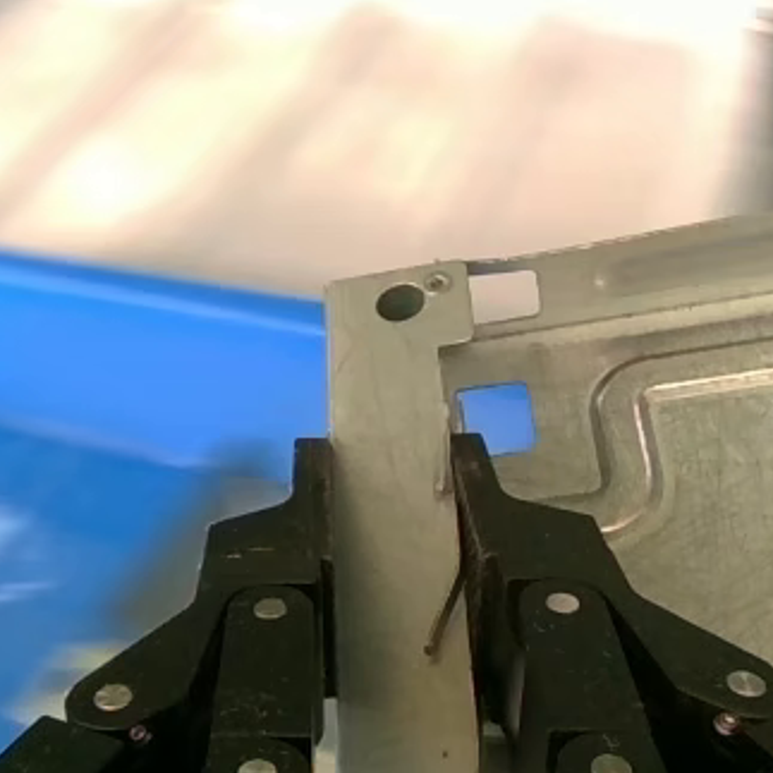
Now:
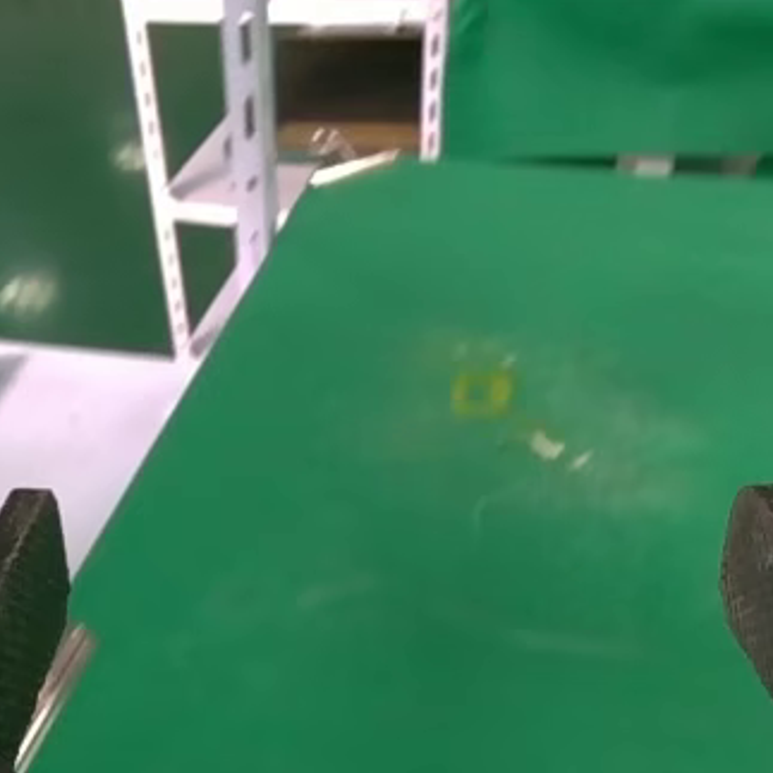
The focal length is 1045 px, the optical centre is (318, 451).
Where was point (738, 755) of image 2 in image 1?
out of view
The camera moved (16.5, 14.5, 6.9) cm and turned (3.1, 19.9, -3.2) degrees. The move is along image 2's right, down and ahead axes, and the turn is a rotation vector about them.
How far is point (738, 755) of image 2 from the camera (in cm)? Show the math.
In image 1: out of view, so can't triangulate
Estimated depth ≈ 38.6 cm
